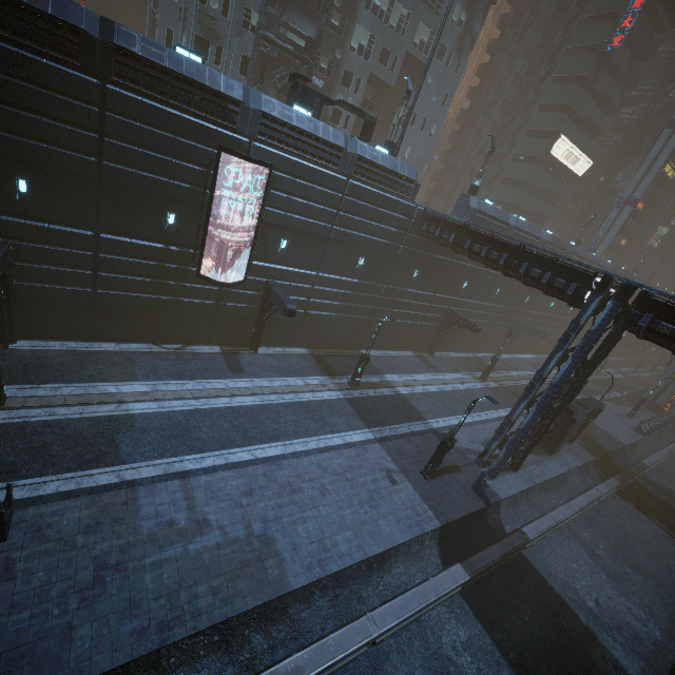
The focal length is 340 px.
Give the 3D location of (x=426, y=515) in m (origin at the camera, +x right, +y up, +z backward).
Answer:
(4.04, -8.06, -15.31)

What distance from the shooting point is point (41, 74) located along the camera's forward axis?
12.3 m

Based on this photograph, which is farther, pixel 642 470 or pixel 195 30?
pixel 642 470

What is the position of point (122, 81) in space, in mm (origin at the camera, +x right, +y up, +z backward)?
(-8650, 10307, -13602)

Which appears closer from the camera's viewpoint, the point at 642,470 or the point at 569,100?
the point at 642,470

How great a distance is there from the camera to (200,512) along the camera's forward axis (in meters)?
12.0

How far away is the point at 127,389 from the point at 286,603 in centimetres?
1146

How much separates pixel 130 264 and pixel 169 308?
304 cm

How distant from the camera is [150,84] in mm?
14062

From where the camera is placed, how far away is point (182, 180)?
52.9 feet

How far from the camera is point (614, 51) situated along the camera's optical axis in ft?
131

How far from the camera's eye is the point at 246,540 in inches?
459

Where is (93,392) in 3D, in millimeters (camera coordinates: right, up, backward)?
(-10908, -2474, -15078)

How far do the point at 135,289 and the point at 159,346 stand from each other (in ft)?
12.0

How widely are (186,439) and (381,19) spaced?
3659cm

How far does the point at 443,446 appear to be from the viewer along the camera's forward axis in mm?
16547

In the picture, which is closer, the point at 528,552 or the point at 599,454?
the point at 528,552

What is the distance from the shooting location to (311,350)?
25469 millimetres

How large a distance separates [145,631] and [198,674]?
6.20 feet

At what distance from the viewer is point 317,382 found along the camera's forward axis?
21969mm

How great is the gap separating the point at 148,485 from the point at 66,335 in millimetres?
10275

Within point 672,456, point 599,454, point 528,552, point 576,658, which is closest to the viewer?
point 576,658

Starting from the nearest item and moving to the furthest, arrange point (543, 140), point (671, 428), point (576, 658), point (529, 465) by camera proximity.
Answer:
point (576, 658) < point (529, 465) < point (671, 428) < point (543, 140)
